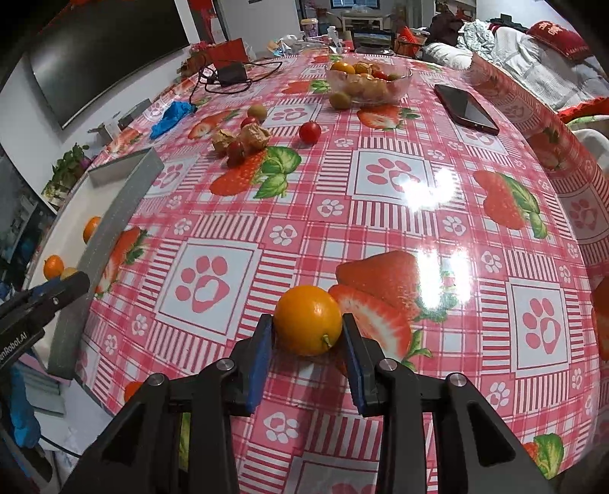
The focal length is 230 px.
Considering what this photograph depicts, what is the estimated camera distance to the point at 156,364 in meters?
0.126

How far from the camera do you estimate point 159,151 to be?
0.289m

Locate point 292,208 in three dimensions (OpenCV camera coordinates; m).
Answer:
(-0.011, -0.039, 0.177)

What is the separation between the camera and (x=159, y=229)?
19.1cm

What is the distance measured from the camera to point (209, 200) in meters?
0.200

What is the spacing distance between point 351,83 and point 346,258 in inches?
9.53

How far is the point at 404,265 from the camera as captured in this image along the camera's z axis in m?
0.141

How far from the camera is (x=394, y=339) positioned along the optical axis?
0.119 metres

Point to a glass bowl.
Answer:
[368,81]

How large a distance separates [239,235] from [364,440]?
0.521 ft

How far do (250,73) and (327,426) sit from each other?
0.685 m

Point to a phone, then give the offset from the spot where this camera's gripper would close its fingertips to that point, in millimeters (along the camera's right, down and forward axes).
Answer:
[466,109], offset (234, -258, 104)

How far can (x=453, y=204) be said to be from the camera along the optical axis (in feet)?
0.529

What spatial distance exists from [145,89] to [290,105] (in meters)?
2.423

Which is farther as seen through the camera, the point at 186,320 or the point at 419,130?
the point at 419,130

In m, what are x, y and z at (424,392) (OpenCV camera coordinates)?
(0.040, 0.046, 0.064)

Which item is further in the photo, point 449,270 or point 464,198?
point 464,198

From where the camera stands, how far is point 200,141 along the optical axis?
0.270m

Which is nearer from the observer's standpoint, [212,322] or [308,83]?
[212,322]
